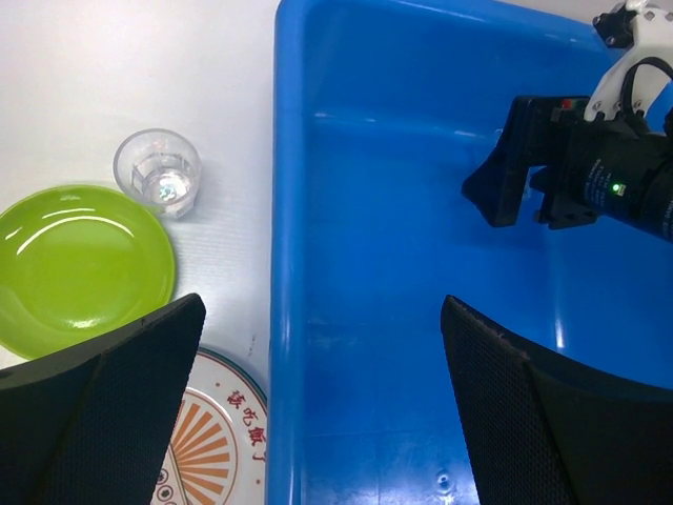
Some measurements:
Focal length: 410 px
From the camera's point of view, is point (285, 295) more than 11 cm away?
Yes.
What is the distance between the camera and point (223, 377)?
36 cm.
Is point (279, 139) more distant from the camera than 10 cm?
Yes.
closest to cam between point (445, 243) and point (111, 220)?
Point (111, 220).
